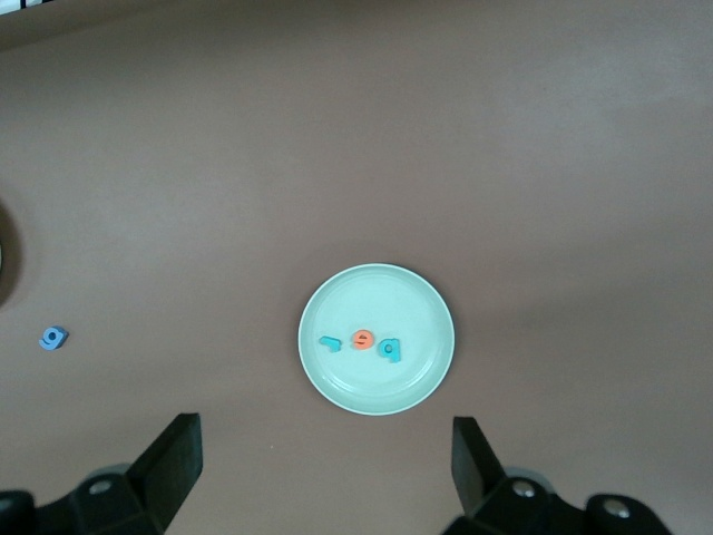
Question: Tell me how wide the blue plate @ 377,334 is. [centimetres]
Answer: approx. 19.8 cm

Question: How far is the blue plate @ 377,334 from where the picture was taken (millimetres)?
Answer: approx. 567 mm

